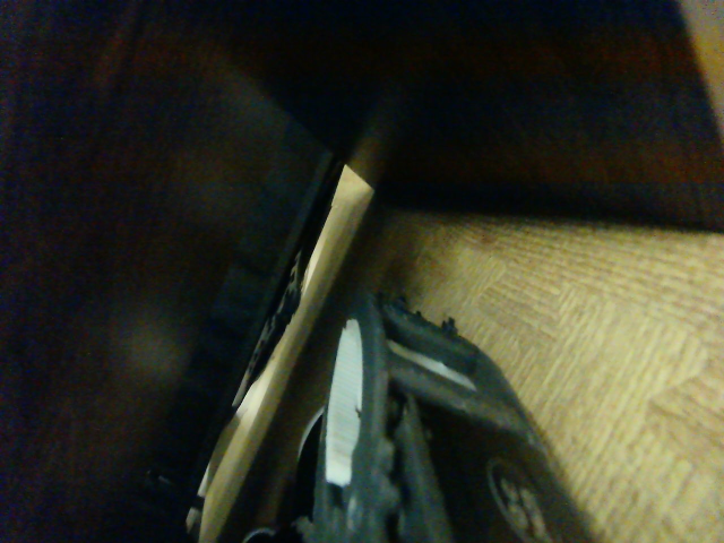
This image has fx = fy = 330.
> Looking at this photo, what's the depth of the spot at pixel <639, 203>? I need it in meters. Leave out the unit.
0.075
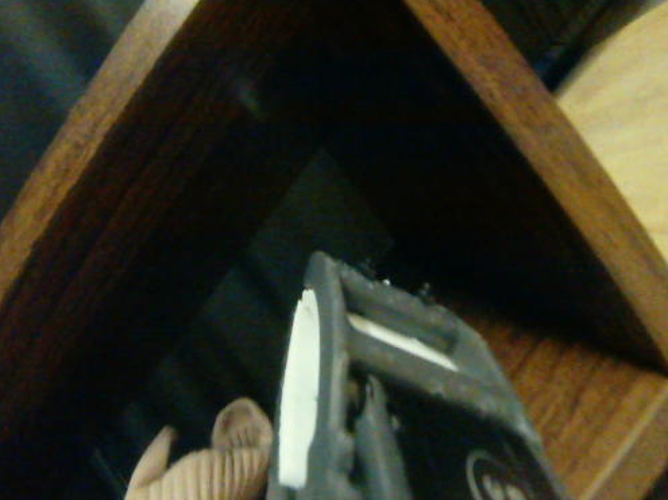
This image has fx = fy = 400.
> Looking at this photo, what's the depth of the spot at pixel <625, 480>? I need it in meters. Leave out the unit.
0.110
